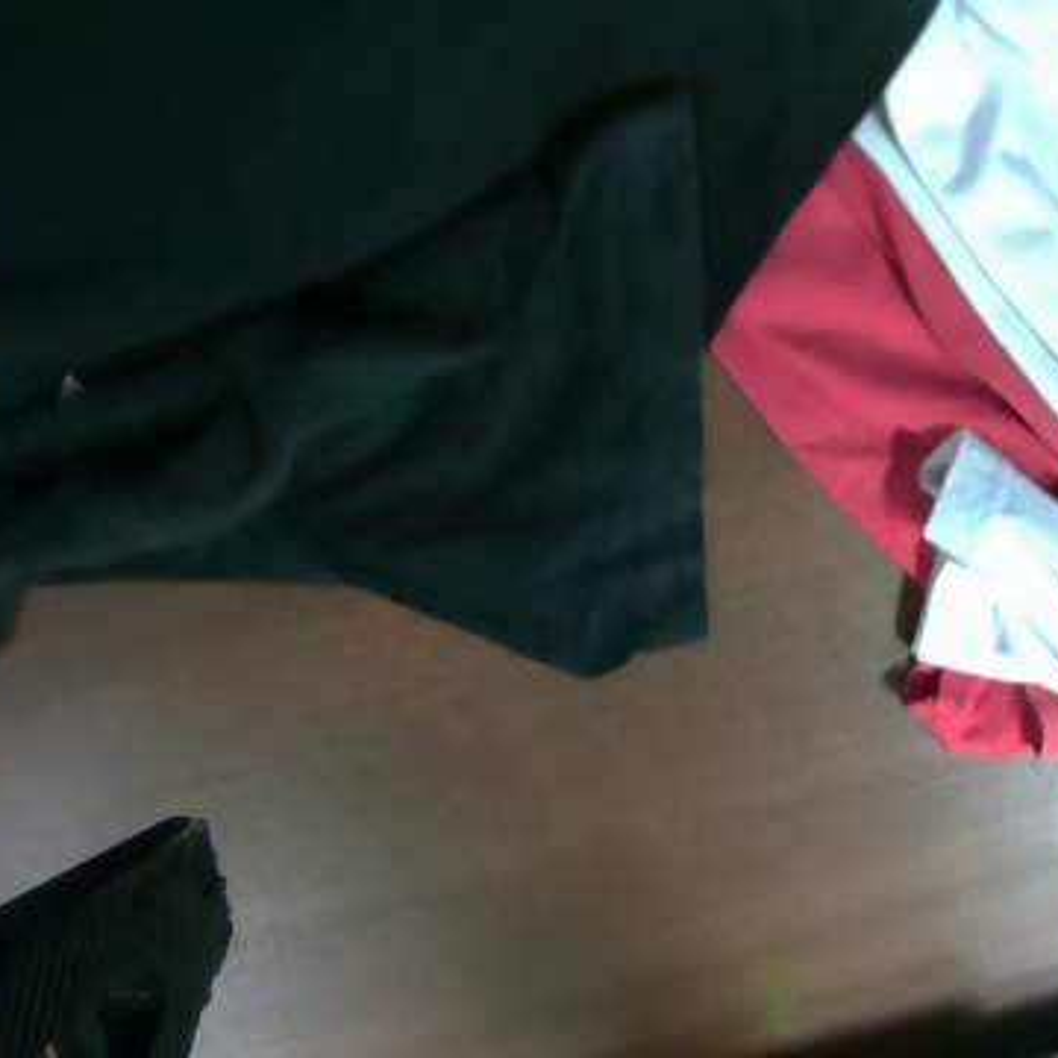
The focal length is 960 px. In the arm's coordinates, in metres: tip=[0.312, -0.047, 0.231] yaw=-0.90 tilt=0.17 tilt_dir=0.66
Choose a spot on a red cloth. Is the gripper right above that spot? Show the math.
Red cloth: at (871, 368)
Where the gripper would land: (667, 448)
Gap right in the picture ≈ 0.068 m
Gap up in the picture ≈ 0.026 m
Picture right, in the arm's axes = (cos(yaw), sin(yaw)) = (cos(-0.90), sin(-0.90)) = (0.622, -0.783)
Picture up, in the arm's axes = (-sin(yaw), cos(yaw)) = (0.783, 0.622)
Move = gap right × picture right + gap up × picture up = 0.068 × (0.622, -0.783) + 0.026 × (0.783, 0.622) = (0.063, -0.037) m
New position = tip + move = (0.312, -0.047) + (0.063, -0.037) = (0.375, -0.084) m
Distance to move = √(0.063² + (-0.037)²) = 0.073 m
Lined up (within 0.02 m)? 0.073 ≥ 0.02, so no
